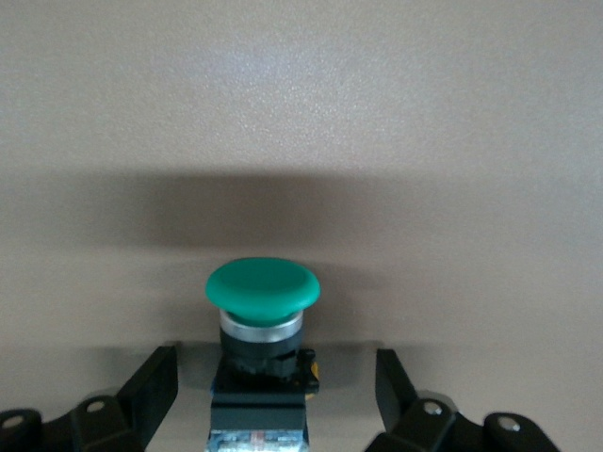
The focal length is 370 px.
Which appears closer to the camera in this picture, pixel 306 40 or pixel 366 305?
pixel 306 40

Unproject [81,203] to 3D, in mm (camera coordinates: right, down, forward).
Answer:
(-83, -9, 136)

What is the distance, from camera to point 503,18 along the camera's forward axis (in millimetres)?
130

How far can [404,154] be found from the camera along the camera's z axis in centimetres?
13.8

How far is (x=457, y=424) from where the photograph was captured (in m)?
0.10

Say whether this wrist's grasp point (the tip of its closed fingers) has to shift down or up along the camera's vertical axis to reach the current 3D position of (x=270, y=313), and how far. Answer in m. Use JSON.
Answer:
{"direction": "up", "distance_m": 0.032}

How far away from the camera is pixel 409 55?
0.13m

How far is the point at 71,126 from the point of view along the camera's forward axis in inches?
5.12

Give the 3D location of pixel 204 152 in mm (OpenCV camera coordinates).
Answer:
(-36, -28, 134)

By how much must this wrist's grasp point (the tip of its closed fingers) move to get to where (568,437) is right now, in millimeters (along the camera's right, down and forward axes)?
(133, 37, 4)

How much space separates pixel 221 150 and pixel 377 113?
5.9 centimetres

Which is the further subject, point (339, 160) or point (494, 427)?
point (339, 160)

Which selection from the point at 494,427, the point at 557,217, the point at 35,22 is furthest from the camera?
the point at 557,217

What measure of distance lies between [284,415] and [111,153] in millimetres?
112

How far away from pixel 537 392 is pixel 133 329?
6.98 inches

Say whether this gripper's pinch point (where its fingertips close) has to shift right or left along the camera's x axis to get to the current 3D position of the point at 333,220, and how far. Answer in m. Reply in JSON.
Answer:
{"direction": "right", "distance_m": 0.022}

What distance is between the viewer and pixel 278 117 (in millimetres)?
133

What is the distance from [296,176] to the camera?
138 millimetres

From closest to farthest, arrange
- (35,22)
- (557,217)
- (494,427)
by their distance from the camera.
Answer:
(494,427)
(35,22)
(557,217)

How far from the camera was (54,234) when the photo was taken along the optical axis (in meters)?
0.14

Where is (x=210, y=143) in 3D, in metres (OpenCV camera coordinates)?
(-0.034, -0.031, 0.134)

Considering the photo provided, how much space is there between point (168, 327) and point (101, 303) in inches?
1.09

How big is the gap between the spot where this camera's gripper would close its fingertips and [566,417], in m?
0.13

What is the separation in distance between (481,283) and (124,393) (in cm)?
13.9

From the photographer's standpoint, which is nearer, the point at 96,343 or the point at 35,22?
the point at 35,22

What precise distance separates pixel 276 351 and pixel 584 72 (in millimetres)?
152

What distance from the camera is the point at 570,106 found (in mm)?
137
